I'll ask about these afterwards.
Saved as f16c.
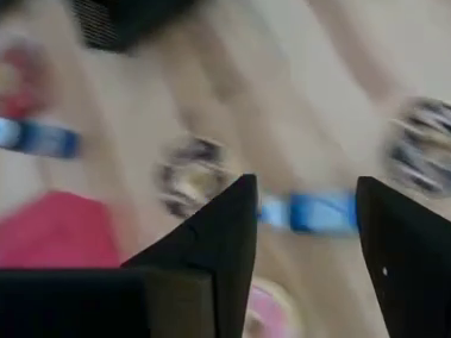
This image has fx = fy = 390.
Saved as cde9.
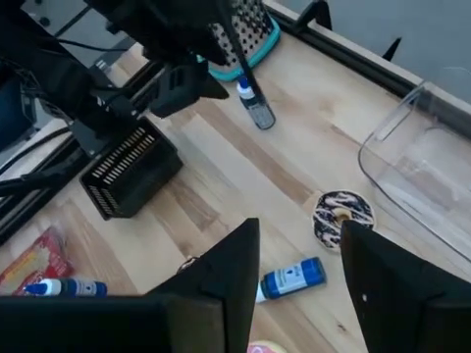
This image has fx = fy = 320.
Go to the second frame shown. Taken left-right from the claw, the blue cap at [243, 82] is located 0.05 m to the left.
